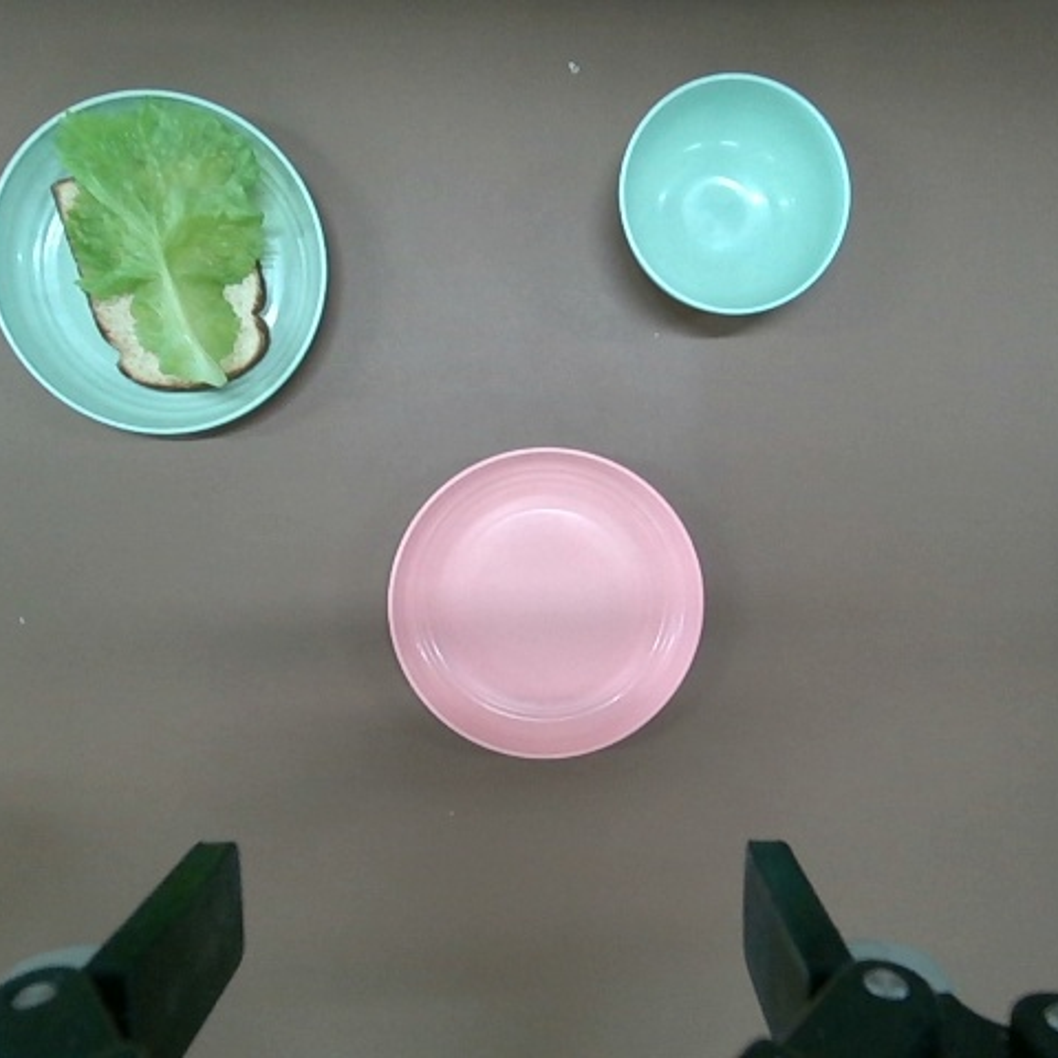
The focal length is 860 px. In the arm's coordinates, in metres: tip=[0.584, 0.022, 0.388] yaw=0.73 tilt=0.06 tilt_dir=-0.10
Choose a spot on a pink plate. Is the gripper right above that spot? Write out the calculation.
Pink plate: at (545, 578)
Where the gripper would land: (510, 555)
Gap right in the picture ~ 0.024 m
Gap up in the picture ~ -0.016 m
Picture right, in the arm's axes = (cos(yaw), sin(yaw)) = (cos(0.73), sin(0.73)) = (0.745, 0.667)
Picture up, in the arm's axes = (-sin(yaw), cos(yaw)) = (-0.667, 0.745)
Move = gap right * picture right + gap up * picture up = 0.024 * (0.745, 0.667) + (-0.016) * (-0.667, 0.745) = (0.029, 0.004) m
Target = tip + move = (0.584, 0.022) + (0.029, 0.004) = (0.613, 0.026) m
Distance to move = sqrt(0.029**2 + 0.004**2) = 0.029 m
Lined up (within 0.02 m)? 0.029 >= 0.02, so no
